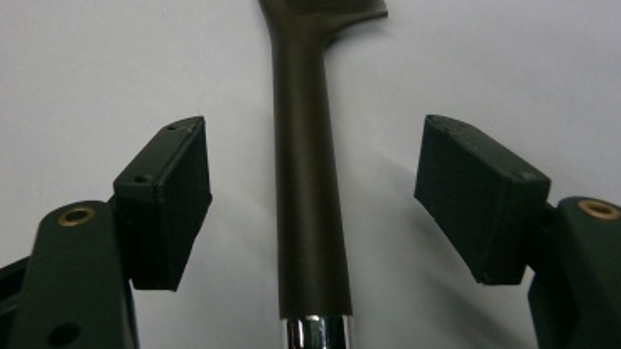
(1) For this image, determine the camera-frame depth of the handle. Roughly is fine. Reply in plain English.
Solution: I'd estimate 8cm.
